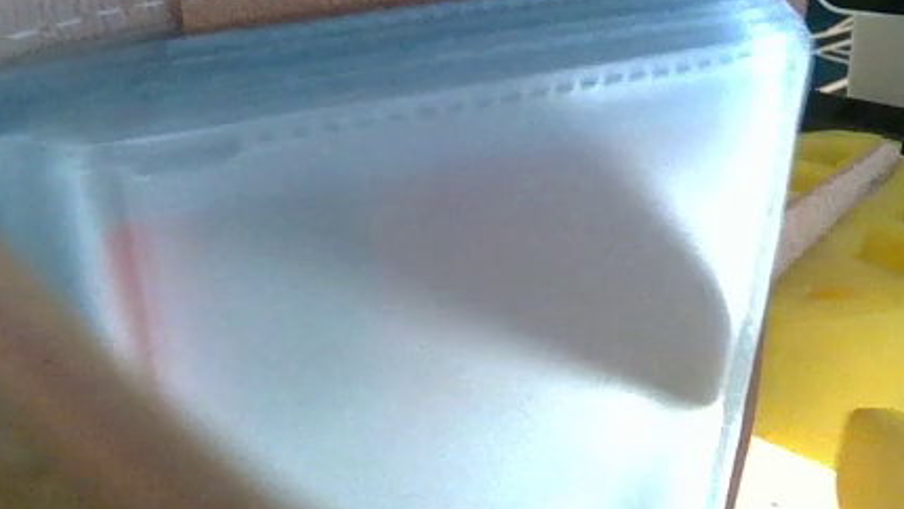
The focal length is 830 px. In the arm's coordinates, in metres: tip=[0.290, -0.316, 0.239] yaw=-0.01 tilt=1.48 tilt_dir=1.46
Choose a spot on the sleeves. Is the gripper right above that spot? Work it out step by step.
Sleeves: at (444, 266)
Spot straight below the gripper: (492, 448)
Error right in the image ≈ -0.026 m
Error up in the image ≈ -0.005 m (measured parallel to the ground, though from here the point appears above the landing spot)
Image right, in the arm's axes = (cos(yaw), sin(yaw)) = (cos(-0.01), sin(-0.01)) = (1.000, -0.010)
Image up, in the arm's axes = (-sin(yaw), cos(yaw)) = (0.010, 1.000)
Move = error right * image right + error up * image up = -0.026 * (1.000, -0.010) + (-0.005) * (0.010, 1.000) = (-0.026, -0.005) m
Target = tip + move = (0.290, -0.316) + (-0.026, -0.005) = (0.264, -0.321) m
Distance to move = sqrt((-0.026)^2 + (-0.005)^2) = 0.026 m
Lined up (within 0.02 m)? 0.026 >= 0.02, so no
